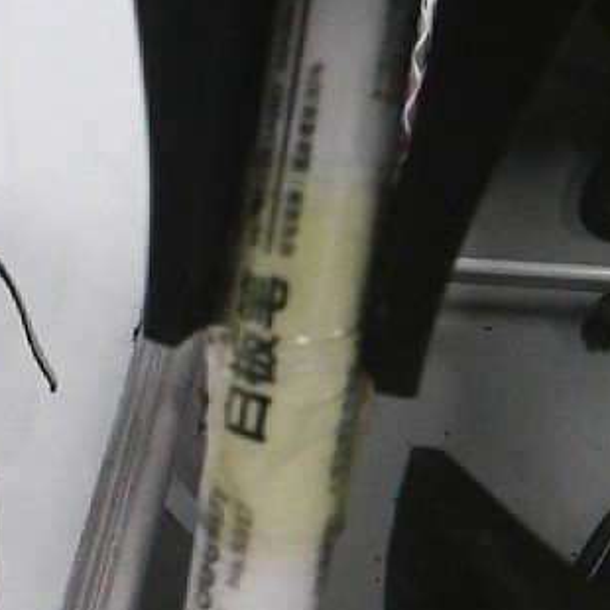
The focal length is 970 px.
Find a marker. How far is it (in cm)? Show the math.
Position in the image: (286, 386)
Endpoints: (236, 269), (365, 285)
Size in pixels = √((365 - 236)² + (285 - 269)²) = 130 px
True size ≈ 1.4 cm
Depth = focal length · true size / size in pixels = 970 · 1.4 / 130 = 10.4 cm
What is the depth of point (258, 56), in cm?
10.1
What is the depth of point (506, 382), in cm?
119.4
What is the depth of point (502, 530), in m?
0.092
